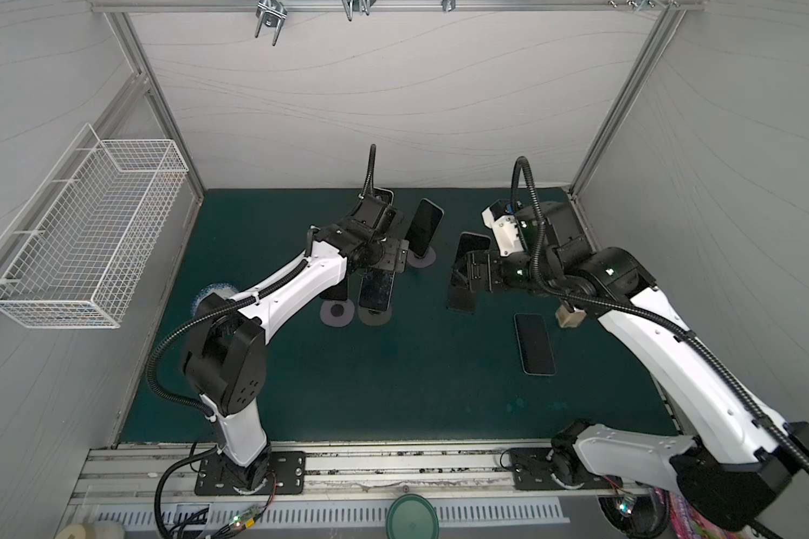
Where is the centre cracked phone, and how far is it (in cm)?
(377, 294), 91.6 cm
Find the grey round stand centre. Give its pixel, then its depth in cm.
(372, 317), 97.0 cm
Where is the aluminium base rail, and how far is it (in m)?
(463, 473), 0.764 m
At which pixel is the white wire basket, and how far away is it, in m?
(71, 257), 0.689 m
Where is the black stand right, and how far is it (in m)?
(463, 298), 1.016 m
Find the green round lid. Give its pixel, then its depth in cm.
(413, 522), 61.8 cm
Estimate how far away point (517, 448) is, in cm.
77.7
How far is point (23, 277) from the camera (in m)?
0.60
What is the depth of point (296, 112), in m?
1.07
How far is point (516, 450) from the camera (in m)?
0.78
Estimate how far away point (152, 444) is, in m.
0.79
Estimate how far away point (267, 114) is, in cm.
107.4
